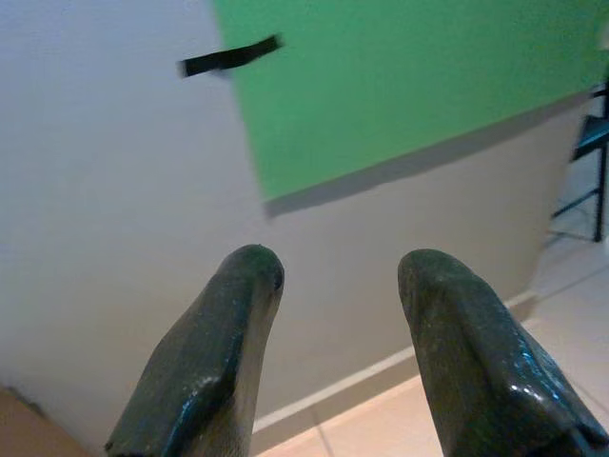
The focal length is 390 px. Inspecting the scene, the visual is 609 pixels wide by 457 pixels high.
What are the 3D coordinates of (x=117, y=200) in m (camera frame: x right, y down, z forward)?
(-0.194, -0.029, 0.396)

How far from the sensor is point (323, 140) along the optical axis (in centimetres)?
45.0

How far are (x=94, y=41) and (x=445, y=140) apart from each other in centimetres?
43.2

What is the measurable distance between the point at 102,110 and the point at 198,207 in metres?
0.14

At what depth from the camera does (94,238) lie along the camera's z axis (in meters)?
0.41

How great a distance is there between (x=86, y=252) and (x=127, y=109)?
166 millimetres

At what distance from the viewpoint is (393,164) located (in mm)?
524

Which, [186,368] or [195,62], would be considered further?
[195,62]

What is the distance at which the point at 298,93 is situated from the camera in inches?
16.07

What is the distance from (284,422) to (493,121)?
2.180ft

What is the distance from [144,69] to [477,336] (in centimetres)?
36.3

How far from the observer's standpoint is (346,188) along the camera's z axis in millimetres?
512

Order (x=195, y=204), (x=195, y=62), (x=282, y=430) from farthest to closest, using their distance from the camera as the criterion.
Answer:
1. (x=282, y=430)
2. (x=195, y=204)
3. (x=195, y=62)

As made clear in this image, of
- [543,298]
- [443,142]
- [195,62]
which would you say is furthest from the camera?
[543,298]

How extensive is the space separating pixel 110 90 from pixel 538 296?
1.02 metres

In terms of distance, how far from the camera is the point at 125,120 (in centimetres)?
35.7

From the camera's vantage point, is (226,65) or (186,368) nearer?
(186,368)

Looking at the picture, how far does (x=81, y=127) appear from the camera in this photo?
13.57 inches

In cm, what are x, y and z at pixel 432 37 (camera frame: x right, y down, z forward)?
(14.4, -21.8, 43.7)

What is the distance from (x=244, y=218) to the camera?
469 mm

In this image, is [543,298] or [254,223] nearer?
[254,223]

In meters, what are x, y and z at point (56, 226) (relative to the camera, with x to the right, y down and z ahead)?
(-0.250, -0.003, 0.384)

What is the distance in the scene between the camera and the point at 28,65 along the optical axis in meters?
0.31
